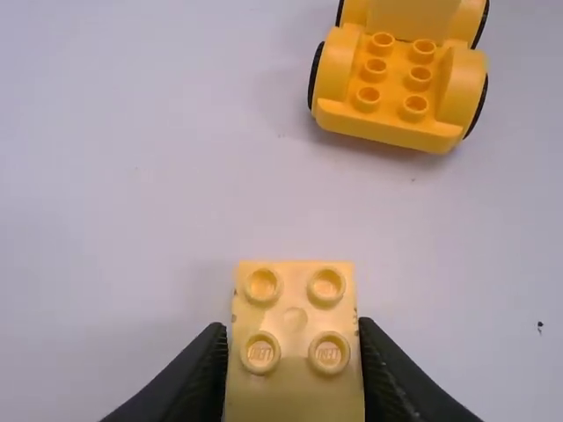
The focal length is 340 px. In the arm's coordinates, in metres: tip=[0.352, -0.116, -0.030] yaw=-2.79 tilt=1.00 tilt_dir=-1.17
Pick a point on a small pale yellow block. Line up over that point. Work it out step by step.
Small pale yellow block: pixel (294, 317)
Going straight down, the gripper lands at: (290, 338)
Error right in the picture ~ 0.001 m
Error up in the picture ~ 0.004 m
Picture right, in the arm's axes = (cos(yaw), sin(yaw)) = (cos(-2.79), sin(-2.79)) = (-0.939, -0.344)
Picture up, in the arm's axes = (-sin(yaw), cos(yaw)) = (0.344, -0.939)
Move = error right * picture right + error up * picture up = 0.001 * (-0.939, -0.344) + 0.004 * (0.344, -0.939) = (0.000, -0.004) m
Target = tip + move = (0.352, -0.116) + (0.000, -0.004) = (0.352, -0.120) m
Length of the move = sqrt(0.000**2 + (-0.004)**2) = 0.004 m
Lined up already (within 0.02 m)? 0.004 < 0.02, so yes
